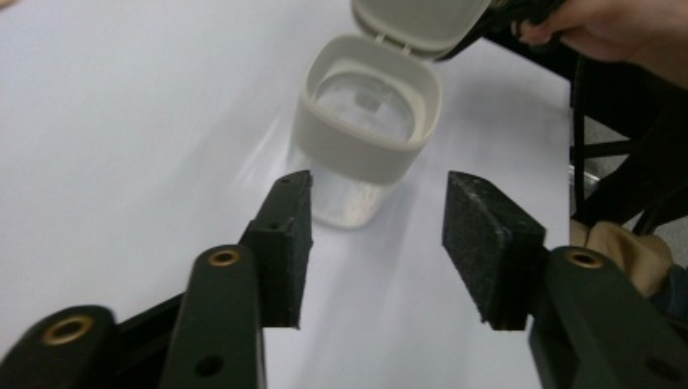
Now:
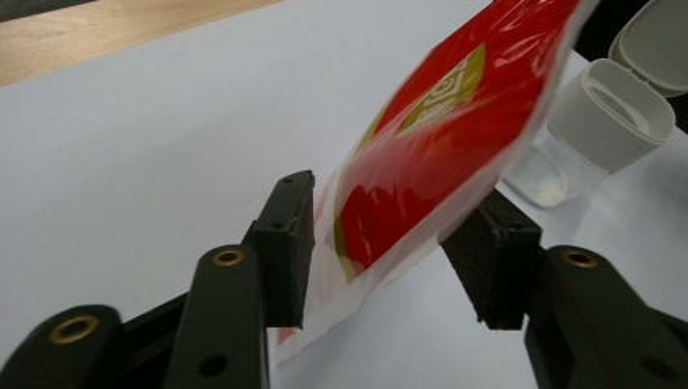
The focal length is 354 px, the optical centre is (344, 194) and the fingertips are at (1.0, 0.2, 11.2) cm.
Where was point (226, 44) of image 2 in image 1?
out of view
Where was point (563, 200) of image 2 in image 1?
[368, 217]
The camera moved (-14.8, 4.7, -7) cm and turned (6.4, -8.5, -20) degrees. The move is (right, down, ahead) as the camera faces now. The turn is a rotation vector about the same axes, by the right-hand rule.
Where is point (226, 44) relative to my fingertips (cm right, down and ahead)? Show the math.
In image 1: out of view, so can't triangulate
Depth by eye ≈ 30.6 cm
Right of the camera ≈ -10.3 cm
Down from the camera ≈ -13.1 cm
Offset = (right, down, depth) - fingertips = (-10.3, -13.1, 30.6) - (1.0, 0.2, 11.2) = (-11.3, -13.3, 19.4) cm
Between the fingers? no
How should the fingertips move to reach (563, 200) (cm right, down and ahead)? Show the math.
In image 1: (368, 217)
Lens distortion: small
Without the rotation = (368, 217) rotated by (-6.4, 8.5, 20) degrees = (405, 274)
Disparity in x = 405 - 563 = -158 px
Pixels from centre = 405 - 344 = 61 px
Depth = (focal length * move right - pixels from centre * move ahead) / disparity = (354 * (-14.8) - 61 * (-7)) / (-158) = (-5239.2 - (-427)) / (-158) = -4812.2 / (-158) = 30.5 cm
Right of the camera ≈ 19.2 cm
Down from the camera ≈ 0.5 cm
Offset = (right, down, depth) - fingertips = (19.2, 0.5, 30.5) - (1.0, 0.2, 11.2) = (18.2, 0.3, 19.3) cm
Between the fingers? no
